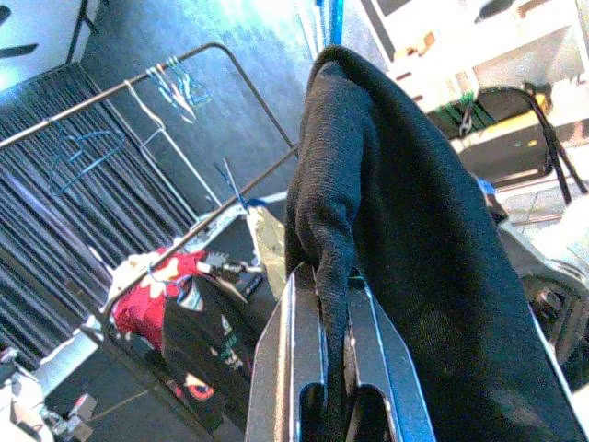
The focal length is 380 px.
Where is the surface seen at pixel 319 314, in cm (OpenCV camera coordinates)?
(0.5, 2.0, 7.8)

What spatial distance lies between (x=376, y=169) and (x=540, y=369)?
0.067 m

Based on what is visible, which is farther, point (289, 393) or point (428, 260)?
point (428, 260)

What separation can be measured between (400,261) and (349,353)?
0.150 ft

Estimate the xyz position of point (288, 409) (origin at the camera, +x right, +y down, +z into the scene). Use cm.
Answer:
(-0.1, 3.2, 6.3)

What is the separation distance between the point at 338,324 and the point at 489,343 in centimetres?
4.3

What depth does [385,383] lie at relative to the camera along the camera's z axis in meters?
0.066

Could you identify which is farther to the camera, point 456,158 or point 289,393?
point 456,158

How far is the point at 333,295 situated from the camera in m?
0.078

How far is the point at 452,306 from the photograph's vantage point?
100mm

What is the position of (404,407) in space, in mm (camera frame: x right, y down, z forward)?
(18, 32, 64)

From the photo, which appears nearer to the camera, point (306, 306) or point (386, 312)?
point (306, 306)

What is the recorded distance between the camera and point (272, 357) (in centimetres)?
7.2

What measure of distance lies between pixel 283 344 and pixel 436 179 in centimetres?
6.5

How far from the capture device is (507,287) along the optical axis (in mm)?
96

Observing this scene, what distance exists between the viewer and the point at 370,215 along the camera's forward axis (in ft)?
0.375

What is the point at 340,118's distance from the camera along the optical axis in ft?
0.345

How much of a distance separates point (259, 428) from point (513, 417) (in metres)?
0.064

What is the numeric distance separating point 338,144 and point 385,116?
2.7 centimetres

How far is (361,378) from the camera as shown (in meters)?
0.066

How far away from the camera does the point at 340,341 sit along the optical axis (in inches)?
2.97
